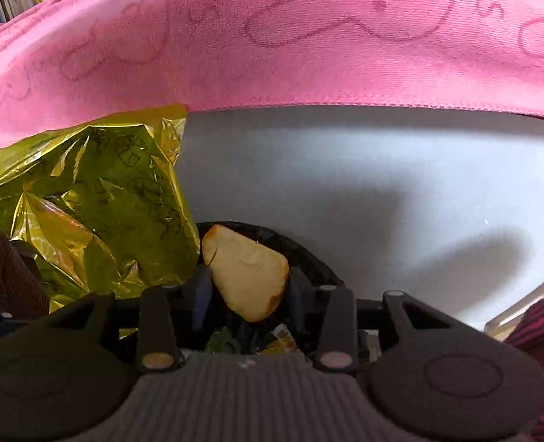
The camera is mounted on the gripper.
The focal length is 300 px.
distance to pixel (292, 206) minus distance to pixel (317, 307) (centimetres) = 20.6
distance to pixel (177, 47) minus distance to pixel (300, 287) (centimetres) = 3.0
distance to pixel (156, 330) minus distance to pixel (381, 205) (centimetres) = -20.5
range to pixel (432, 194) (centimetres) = 24.6
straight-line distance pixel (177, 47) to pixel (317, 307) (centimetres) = 13.9
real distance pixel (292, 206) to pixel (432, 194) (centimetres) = 13.4
